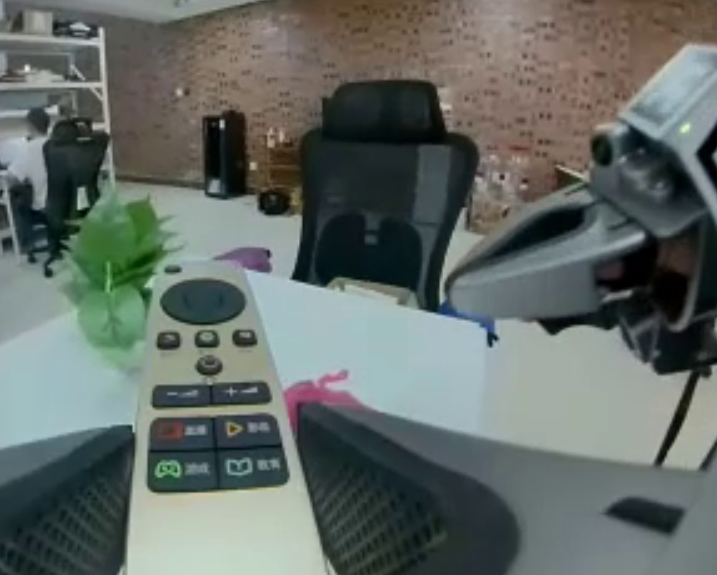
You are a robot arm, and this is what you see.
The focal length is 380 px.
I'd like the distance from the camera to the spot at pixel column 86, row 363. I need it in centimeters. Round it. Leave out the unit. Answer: 41
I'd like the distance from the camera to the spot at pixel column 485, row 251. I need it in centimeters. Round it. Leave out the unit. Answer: 23
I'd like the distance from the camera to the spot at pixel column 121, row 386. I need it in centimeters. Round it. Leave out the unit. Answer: 39
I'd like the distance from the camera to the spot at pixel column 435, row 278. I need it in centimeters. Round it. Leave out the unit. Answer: 113
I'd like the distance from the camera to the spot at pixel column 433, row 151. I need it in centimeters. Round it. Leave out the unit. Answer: 106
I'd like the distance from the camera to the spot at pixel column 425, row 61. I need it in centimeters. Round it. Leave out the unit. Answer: 379
